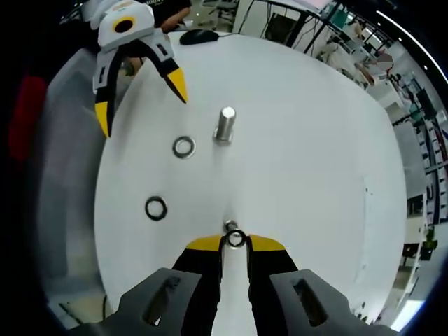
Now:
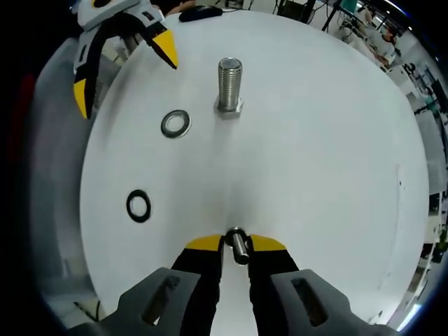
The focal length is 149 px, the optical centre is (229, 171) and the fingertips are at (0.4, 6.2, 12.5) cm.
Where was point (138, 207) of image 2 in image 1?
[155, 209]
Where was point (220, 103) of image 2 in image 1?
[218, 134]
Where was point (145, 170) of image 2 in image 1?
[160, 181]
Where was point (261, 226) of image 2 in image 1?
[252, 227]
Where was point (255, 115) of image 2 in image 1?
[246, 139]
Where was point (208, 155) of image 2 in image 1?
[209, 172]
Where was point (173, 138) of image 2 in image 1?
[182, 159]
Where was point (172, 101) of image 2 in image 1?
[180, 127]
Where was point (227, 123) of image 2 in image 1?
[223, 149]
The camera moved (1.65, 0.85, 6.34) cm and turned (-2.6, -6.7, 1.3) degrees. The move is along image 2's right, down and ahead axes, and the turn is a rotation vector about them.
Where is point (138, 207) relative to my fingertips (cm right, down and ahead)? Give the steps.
In image 1: (155, 209)
Lens distortion: too large to triangulate
Depth by eye: about 13.5 cm
Right of the camera: about -9.7 cm
Down from the camera: about 3.8 cm
From the fingertips = (right, down, depth) - fingertips = (-9.7, 3.8, 13.5) - (0.4, 6.2, 12.5) = (-10.1, -2.4, 1.0) cm
Between the fingers? no
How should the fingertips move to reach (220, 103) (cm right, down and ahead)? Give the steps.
In image 1: (218, 134)
Lens distortion: too large to triangulate
Depth by eye: about 14.0 cm
Right of the camera: about -0.8 cm
Down from the camera: about -6.9 cm
From the fingertips = (right, down, depth) - fingertips = (-0.8, -6.9, 14.0) - (0.4, 6.2, 12.5) = (-1.2, -13.1, 1.5) cm
Between the fingers? no
